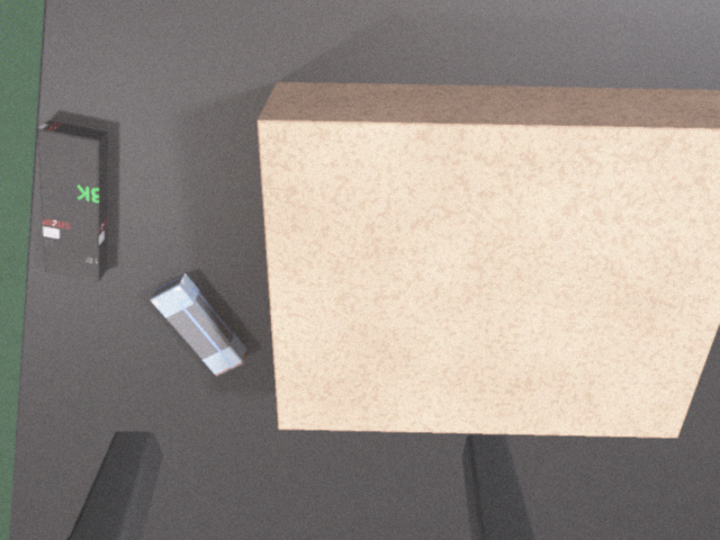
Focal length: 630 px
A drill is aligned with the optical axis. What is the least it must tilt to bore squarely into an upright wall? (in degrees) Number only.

60

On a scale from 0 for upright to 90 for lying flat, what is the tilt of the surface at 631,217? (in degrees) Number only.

90

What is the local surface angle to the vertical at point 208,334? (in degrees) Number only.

89

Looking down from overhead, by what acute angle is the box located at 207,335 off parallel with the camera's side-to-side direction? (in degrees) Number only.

60

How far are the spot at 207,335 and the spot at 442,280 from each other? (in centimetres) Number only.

16.7

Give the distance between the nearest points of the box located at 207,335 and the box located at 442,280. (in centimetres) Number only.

2.9

